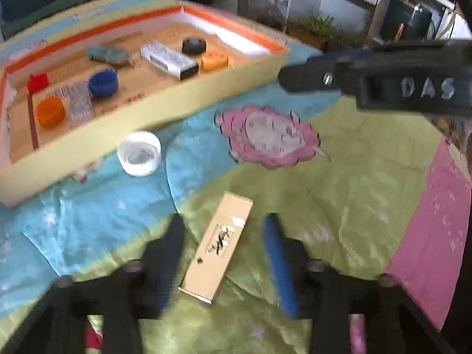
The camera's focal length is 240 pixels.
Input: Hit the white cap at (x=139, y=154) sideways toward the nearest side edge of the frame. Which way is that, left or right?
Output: Left
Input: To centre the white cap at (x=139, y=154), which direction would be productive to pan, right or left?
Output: Left
